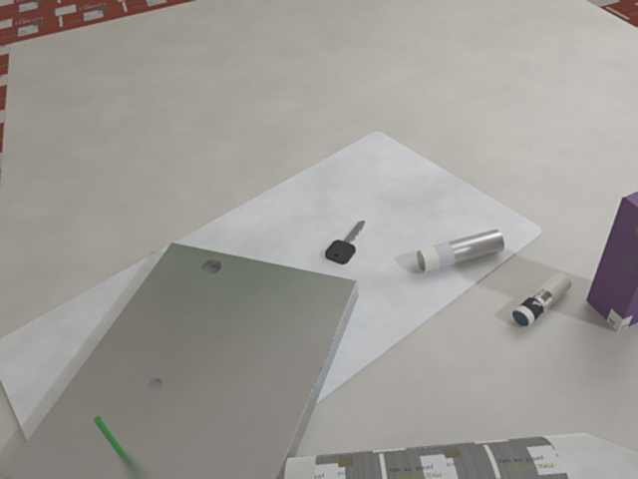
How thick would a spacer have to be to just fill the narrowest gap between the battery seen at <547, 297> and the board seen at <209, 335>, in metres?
about 0.111 metres
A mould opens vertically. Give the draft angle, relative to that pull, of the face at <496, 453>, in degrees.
about 59°
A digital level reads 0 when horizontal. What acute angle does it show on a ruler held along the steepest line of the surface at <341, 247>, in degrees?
about 0°
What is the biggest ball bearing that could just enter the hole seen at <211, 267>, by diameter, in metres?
about 0.016 metres
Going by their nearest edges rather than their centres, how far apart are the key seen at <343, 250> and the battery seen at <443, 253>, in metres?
about 0.050 metres
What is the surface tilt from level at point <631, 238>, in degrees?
about 90°
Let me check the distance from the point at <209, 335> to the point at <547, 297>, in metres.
about 0.239 metres
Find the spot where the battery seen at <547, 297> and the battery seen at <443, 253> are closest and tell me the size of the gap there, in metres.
about 0.041 metres
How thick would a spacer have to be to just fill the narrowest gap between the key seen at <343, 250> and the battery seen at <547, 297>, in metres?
about 0.130 metres
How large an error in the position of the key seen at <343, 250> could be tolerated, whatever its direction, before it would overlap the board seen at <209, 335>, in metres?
about 0.027 metres
